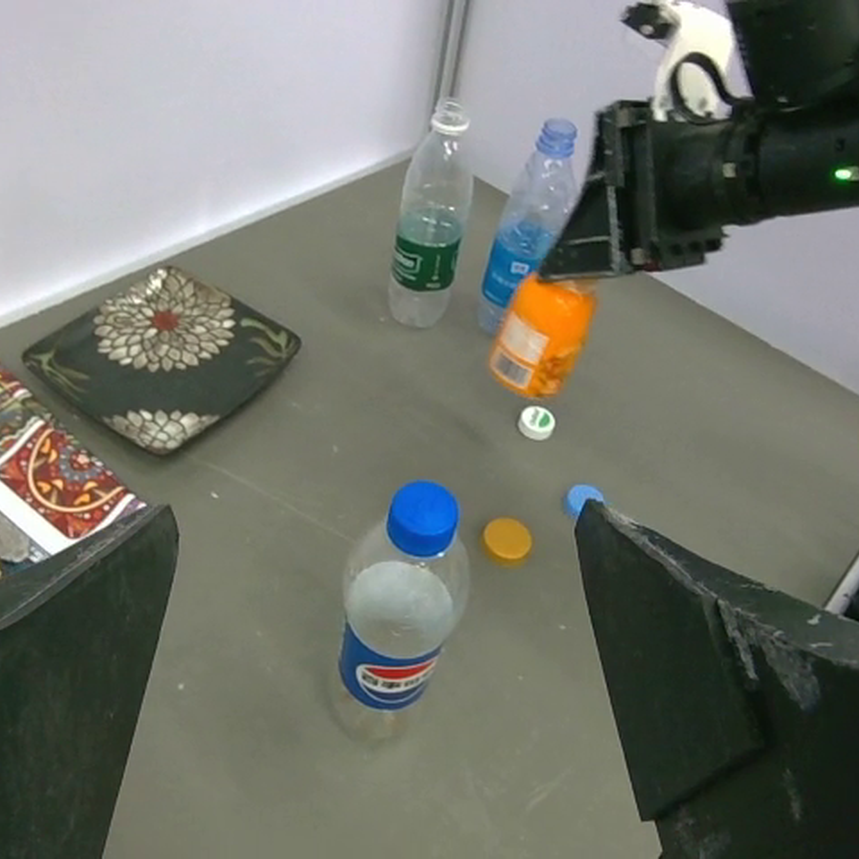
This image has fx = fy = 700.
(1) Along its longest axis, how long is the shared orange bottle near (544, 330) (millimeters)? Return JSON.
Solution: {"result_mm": 91}
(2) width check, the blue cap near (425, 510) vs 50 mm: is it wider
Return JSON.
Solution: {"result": false}
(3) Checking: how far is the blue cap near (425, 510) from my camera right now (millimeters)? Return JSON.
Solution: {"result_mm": 300}
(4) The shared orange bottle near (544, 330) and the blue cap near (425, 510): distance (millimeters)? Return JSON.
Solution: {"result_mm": 250}
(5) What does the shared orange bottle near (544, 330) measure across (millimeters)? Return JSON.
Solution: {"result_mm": 59}
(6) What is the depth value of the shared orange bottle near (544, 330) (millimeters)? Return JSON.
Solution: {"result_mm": 502}
